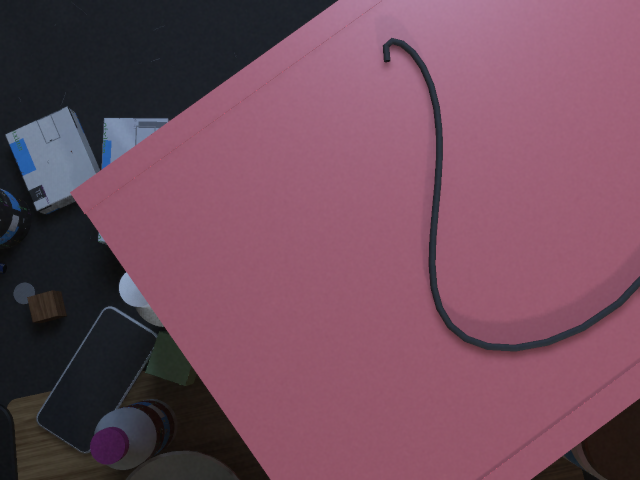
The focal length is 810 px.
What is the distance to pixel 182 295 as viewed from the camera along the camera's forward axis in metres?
0.424

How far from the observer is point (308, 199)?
1.402ft

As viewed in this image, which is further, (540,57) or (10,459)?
(10,459)

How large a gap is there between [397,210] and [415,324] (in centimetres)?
6.0

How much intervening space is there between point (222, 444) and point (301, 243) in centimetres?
46.7

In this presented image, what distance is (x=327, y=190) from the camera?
427mm

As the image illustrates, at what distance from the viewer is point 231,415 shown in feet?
1.367

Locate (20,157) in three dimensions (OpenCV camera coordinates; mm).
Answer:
(-312, -86, 847)

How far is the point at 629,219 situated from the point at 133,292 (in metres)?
0.368

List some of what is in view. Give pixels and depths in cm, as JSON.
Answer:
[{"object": "coin", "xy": [23, 292], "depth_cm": 85.8}, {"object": "box", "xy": [53, 158], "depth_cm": 84.5}]

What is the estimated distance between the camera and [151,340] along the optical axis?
2.754 ft

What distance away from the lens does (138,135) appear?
31.30 inches

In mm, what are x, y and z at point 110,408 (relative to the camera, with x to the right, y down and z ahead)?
(-215, 173, 833)

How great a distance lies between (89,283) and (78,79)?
0.223 m

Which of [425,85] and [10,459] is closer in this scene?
[425,85]

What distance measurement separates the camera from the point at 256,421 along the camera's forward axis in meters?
0.416

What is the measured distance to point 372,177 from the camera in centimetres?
42.7
